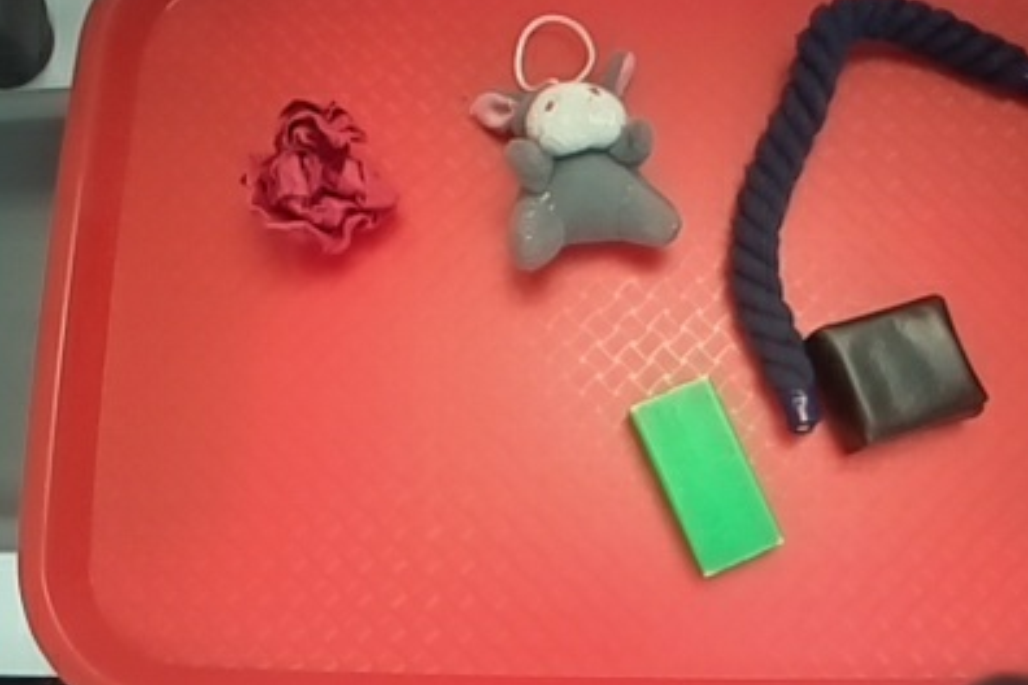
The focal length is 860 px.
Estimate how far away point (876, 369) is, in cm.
28.3
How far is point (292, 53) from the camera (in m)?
0.316
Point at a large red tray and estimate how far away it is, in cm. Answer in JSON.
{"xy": [354, 577], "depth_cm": 29.4}
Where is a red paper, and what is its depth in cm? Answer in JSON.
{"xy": [318, 177], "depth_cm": 27.4}
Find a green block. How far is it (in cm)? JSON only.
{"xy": [707, 481], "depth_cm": 28.6}
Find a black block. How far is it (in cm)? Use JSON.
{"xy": [896, 369], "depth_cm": 28.4}
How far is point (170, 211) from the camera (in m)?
0.309
